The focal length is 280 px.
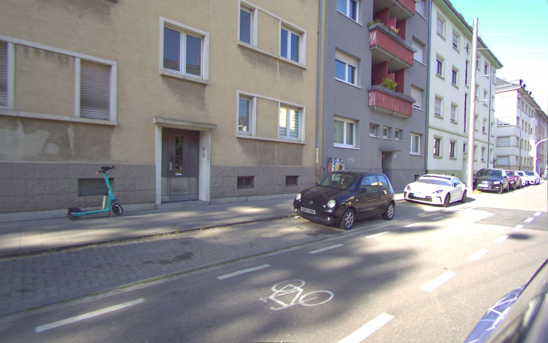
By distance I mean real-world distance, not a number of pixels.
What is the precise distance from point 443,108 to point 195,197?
73.5 ft

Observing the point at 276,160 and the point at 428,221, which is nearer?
the point at 428,221

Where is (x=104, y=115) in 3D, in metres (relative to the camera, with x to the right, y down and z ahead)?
(-4.39, -1.35, 7.50)

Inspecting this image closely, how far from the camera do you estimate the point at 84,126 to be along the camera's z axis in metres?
7.04

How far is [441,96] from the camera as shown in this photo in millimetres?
23164

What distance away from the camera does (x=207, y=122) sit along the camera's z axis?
8.87m

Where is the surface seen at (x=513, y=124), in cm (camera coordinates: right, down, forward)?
(3851, -670, 4495)

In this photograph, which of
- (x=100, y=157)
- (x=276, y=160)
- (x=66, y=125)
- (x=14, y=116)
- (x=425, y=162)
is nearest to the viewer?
(x=14, y=116)

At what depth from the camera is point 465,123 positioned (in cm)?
2675

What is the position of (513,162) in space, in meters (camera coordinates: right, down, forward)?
(38.50, -0.90, 44.85)

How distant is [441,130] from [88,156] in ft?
79.5

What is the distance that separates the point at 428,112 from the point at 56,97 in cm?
2166

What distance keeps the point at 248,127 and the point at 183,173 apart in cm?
295

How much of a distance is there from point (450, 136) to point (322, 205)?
22.3 m

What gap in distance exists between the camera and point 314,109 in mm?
12727

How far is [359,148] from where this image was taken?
14977 millimetres

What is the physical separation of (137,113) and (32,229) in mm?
3605

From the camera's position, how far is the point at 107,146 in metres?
7.39

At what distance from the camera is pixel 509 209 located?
11.1 meters

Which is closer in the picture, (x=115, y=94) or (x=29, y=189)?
(x=29, y=189)

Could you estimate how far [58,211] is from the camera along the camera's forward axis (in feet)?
22.0

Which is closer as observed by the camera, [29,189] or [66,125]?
[29,189]

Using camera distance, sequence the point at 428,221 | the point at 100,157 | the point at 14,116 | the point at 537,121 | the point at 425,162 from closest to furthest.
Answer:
the point at 14,116
the point at 100,157
the point at 428,221
the point at 425,162
the point at 537,121
